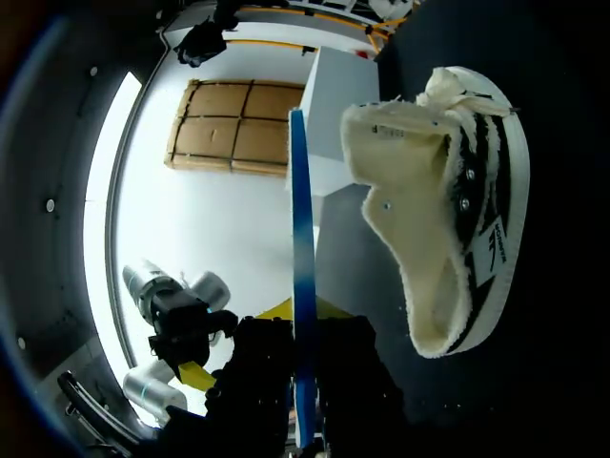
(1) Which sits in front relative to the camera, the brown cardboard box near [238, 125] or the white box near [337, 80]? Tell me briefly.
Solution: Going with the white box.
